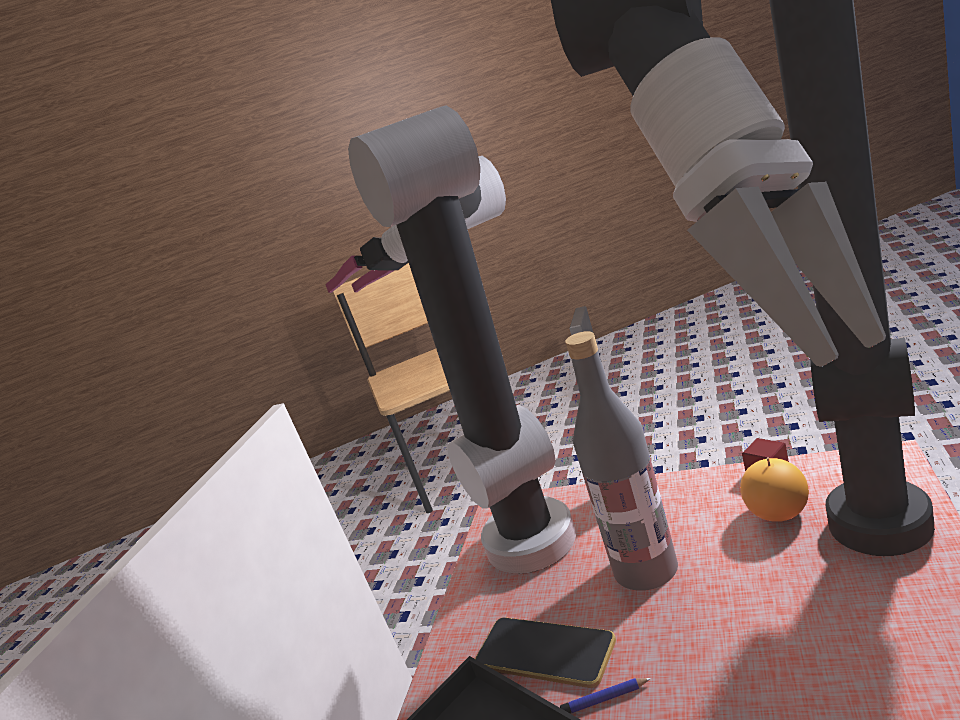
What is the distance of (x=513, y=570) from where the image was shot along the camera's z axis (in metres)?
0.89

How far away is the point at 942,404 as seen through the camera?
230.0 cm

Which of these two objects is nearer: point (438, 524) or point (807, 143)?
point (807, 143)

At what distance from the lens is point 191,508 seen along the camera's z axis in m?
0.89

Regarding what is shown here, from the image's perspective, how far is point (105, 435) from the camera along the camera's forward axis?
317.7 centimetres

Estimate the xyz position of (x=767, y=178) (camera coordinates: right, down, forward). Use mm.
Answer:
(169, -107, 417)

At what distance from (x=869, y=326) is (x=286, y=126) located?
2.97 meters

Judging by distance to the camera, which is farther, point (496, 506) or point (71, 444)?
point (71, 444)

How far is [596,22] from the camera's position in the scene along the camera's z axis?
466mm

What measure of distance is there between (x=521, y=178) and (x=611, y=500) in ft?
9.16

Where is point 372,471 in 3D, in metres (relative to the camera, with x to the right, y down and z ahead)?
(-0.475, 0.493, 3.134)

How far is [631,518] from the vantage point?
76.2 centimetres

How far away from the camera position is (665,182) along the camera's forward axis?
3562 millimetres

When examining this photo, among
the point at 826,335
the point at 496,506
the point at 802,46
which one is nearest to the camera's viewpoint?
the point at 826,335

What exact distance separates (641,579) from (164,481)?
3.02 meters

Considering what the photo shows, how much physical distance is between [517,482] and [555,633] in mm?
177

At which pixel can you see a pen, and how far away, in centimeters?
(603,695), 67.8 centimeters

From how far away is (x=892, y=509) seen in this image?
730 millimetres
